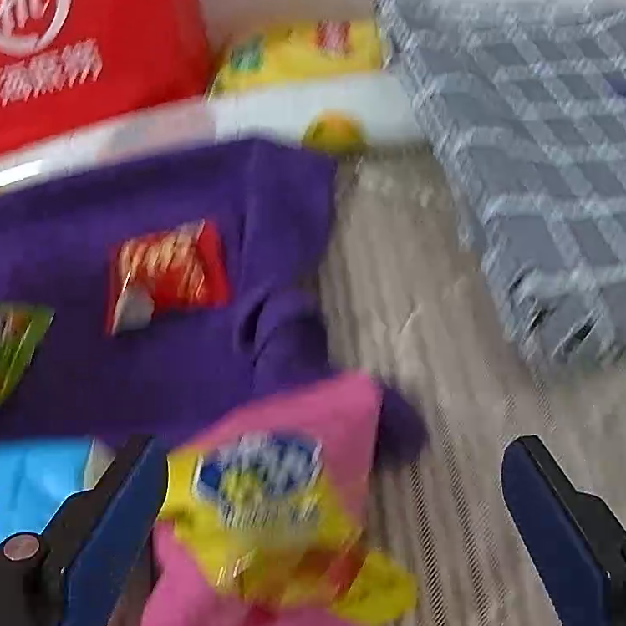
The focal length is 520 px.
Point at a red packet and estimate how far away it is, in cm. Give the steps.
Position in the image: (169, 270)
Opposite edges: (110, 289), (223, 259)
Apparent span = √((223 - 110)² + (289 - 259)²) = 117 px
Physical span ≈ 6.2 cm
Distance from the camera = focal length · physical span / apparent span = 520 · 6.2 / 117 = 27.6 cm
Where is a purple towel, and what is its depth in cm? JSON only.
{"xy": [43, 243], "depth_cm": 30.6}
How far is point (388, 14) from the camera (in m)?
0.298
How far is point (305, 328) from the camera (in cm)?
21.1
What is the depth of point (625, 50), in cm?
31.9
